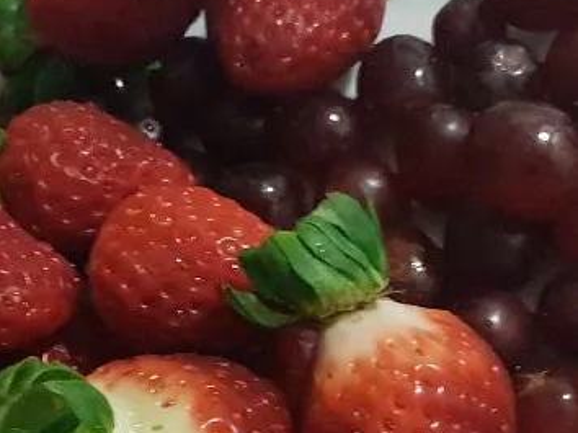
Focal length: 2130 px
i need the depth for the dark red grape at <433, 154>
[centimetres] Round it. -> That's 34 centimetres.
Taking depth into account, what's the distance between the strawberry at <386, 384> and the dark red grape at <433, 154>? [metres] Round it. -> I'd say 0.06 metres.
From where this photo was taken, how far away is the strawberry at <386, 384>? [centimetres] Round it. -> Roughly 29 centimetres.
